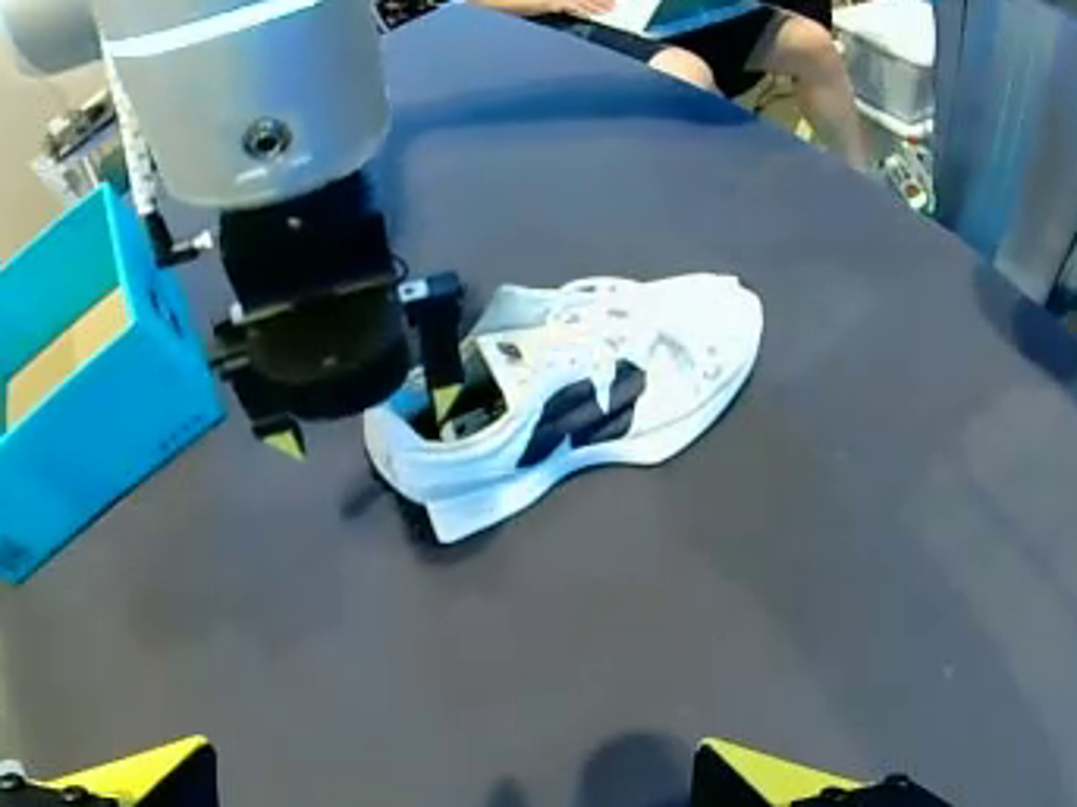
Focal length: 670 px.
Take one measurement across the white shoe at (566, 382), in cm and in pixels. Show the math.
Real size ≈ 12.2 cm
Opposite edges: (530, 290), (597, 463)
Size in the image = √((597 - 530)² + (463 - 290)²) = 186 px
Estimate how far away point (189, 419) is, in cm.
56.9
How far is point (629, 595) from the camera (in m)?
0.404
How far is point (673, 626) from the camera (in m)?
0.387
